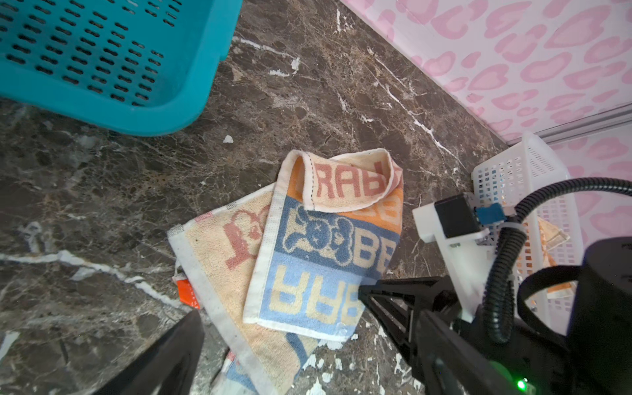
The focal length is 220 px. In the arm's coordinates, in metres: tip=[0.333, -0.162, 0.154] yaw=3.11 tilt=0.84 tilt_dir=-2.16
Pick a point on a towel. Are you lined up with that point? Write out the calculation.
Towel: at (220, 243)
Spot straight below the gripper: (228, 282)
Error right in the image ≈ -0.011 m
Error up in the image ≈ 0.035 m
Image right, in the arm's axes = (cos(yaw), sin(yaw)) = (cos(3.11), sin(3.11)) = (-1.000, 0.032)
Image up, in the arm's axes = (-sin(yaw), cos(yaw)) = (-0.032, -1.000)
Move = error right × image right + error up × image up = -0.011 × (-1.000, 0.032) + 0.035 × (-0.032, -1.000) = (0.010, -0.035) m
Goal = tip + move = (0.333, -0.162) + (0.010, -0.035) = (0.343, -0.197) m
Distance to move = √(0.010² + (-0.035)²) = 0.036 m
Lined up (within 0.02 m)? 0.036 ≥ 0.02, so no
